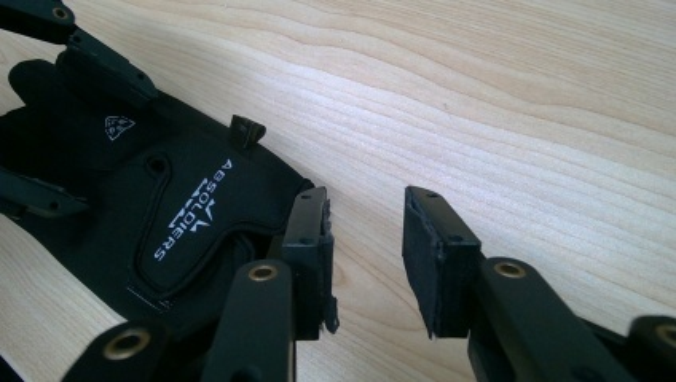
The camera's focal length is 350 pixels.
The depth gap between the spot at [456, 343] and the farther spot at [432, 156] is 3 cm.
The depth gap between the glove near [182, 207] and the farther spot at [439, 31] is 4 cm.
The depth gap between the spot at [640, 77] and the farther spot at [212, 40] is 5 cm.
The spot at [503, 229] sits 15 cm from the camera.
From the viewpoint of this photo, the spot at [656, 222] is 15 cm away.
